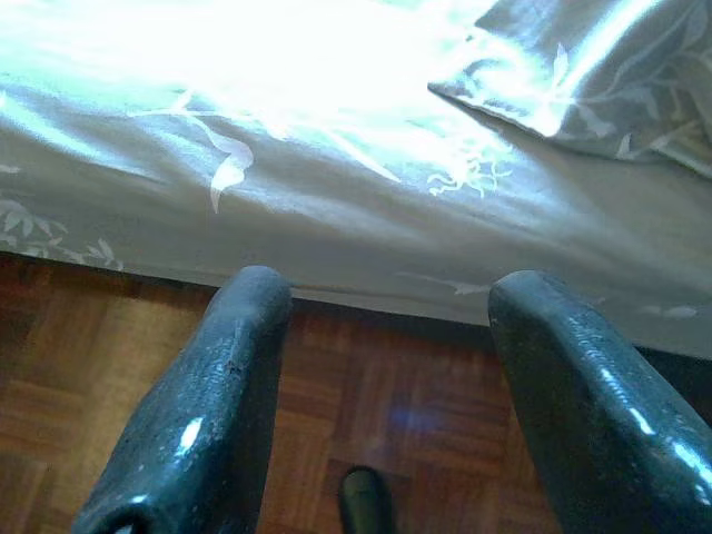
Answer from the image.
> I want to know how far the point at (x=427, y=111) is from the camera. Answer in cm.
30.7 centimeters.
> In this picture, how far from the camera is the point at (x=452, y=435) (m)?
0.663 meters.
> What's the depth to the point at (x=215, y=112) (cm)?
31.6 centimeters.
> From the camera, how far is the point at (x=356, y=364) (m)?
0.695 meters.
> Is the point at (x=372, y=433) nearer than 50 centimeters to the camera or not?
No.
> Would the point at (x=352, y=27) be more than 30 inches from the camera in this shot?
No.
